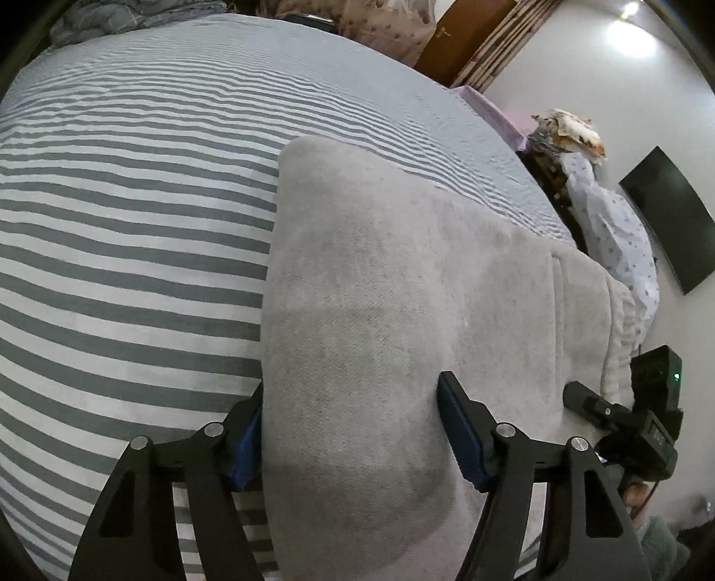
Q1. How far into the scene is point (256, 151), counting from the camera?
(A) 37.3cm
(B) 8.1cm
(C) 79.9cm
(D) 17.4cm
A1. D

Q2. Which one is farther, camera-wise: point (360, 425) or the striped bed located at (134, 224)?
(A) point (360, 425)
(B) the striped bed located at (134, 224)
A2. B

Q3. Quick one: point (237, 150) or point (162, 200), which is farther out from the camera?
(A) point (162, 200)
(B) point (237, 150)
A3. B

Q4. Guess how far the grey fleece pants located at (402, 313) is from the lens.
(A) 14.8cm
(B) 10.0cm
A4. B

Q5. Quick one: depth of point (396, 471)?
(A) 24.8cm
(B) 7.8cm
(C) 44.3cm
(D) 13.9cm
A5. B

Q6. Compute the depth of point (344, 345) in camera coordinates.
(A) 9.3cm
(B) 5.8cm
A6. A

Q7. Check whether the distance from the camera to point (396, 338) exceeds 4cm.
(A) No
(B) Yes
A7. B

